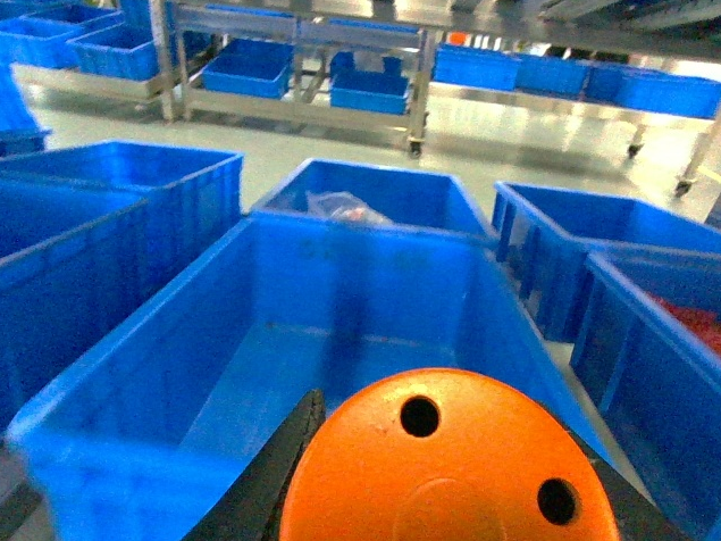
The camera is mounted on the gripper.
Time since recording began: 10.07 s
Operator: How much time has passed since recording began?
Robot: 10.07 s
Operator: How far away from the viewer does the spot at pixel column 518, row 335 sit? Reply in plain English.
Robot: About 0.40 meters.
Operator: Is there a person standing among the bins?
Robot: No, nobody is in view.
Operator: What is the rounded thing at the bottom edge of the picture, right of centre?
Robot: It is an orange rounded part with dark round holes, probably part of the gripper.
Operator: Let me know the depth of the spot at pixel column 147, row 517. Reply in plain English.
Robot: Roughly 0.24 meters from the viewpoint.
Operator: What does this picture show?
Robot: A rounded orange part with dark holes is in front of an open blue bin, with more blue bins around it and on metal racks behind.
